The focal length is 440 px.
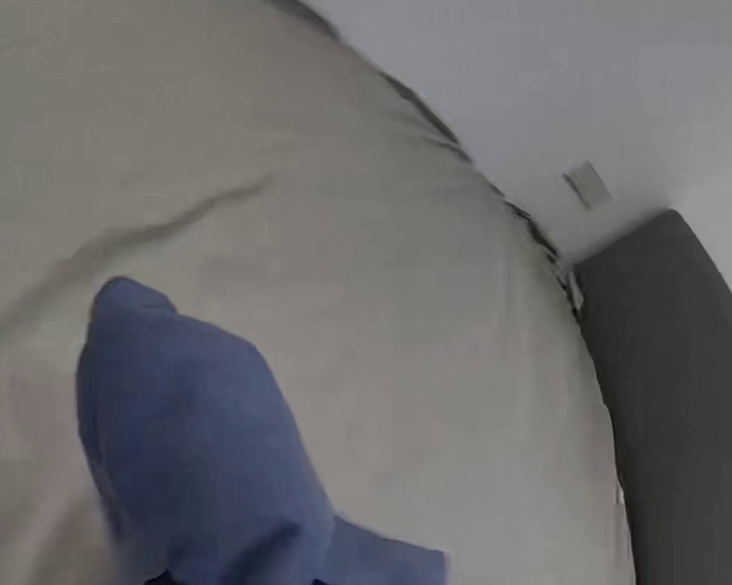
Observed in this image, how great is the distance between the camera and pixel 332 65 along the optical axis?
2.864 feet

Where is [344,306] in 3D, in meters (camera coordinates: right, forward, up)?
(-0.021, 0.435, -0.014)

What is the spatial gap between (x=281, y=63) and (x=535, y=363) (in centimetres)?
68.5

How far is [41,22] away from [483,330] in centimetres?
70.7

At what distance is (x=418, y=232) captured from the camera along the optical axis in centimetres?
67.7

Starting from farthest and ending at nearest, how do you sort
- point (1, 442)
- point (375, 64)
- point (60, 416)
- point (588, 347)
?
1. point (588, 347)
2. point (375, 64)
3. point (60, 416)
4. point (1, 442)

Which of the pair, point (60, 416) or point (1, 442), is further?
point (60, 416)

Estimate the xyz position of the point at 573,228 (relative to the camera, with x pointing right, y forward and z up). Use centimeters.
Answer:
(74.5, 150.6, 24.6)

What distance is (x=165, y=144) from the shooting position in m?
0.37

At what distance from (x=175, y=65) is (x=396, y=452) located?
1.614 feet

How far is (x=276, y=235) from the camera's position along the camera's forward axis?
0.41 meters

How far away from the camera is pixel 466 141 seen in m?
1.30

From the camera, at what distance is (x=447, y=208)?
2.799 feet

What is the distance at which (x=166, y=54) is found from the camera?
46.3cm

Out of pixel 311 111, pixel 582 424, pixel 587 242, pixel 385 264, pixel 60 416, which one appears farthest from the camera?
pixel 587 242

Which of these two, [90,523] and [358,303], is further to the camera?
[358,303]

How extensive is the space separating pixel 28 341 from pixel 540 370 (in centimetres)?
82.1

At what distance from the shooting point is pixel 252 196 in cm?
41.8

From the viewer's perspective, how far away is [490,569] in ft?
1.37

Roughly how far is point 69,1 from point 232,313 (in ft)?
1.52

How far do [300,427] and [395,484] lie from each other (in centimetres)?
11.1

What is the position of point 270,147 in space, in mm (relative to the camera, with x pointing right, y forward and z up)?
(-103, 498, 172)
